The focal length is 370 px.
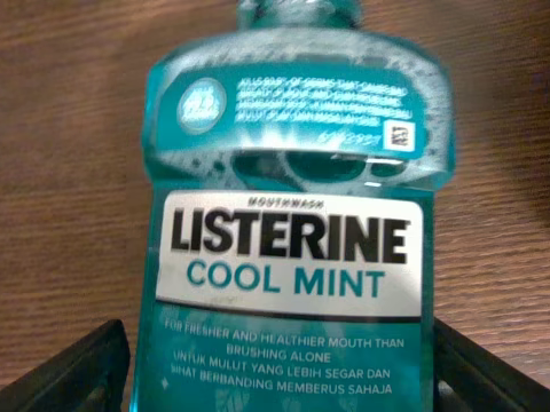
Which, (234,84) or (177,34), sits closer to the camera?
(234,84)

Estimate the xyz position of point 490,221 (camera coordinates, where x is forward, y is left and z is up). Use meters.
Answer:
(0.112, -0.066, -0.005)

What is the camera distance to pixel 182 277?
75mm

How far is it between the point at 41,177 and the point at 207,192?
8.3 centimetres

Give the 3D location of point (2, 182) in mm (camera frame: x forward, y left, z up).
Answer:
(127, 94, 8)

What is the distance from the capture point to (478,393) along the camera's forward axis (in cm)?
6.8

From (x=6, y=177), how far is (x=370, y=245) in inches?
4.95

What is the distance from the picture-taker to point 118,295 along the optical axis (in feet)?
0.390

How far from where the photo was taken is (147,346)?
0.255 ft

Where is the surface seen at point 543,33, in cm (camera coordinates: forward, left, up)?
(11.9, -8.6, 5.5)

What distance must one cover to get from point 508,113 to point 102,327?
0.130 m

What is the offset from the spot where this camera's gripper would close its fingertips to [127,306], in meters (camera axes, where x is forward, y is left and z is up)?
(0.023, 0.046, 0.002)

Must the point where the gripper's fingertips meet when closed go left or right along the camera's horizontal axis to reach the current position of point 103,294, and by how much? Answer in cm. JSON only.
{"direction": "left", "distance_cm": 5.4}

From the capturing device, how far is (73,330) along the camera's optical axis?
0.119 metres

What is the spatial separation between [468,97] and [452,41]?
0.78 inches

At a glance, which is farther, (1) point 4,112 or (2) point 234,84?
(1) point 4,112

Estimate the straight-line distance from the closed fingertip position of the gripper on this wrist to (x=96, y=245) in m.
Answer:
0.066

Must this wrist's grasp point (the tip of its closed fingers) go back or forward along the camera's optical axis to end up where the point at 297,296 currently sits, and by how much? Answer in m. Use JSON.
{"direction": "back", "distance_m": 0.025}

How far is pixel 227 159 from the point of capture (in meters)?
0.076

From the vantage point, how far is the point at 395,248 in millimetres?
73

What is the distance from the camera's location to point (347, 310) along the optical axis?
7.0 centimetres

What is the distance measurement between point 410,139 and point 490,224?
57 millimetres

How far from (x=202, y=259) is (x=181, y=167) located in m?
0.020

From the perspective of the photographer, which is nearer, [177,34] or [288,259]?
[288,259]

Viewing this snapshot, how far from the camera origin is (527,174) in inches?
4.46
